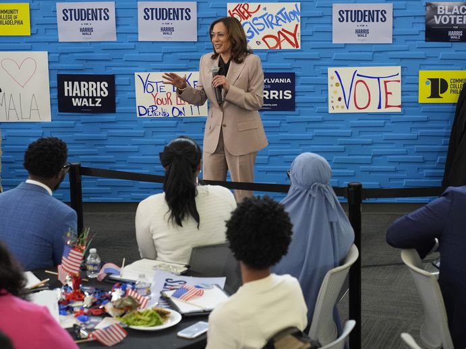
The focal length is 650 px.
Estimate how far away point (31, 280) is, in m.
2.555
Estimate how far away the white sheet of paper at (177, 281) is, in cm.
252.5
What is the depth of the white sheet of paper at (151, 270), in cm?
266.4
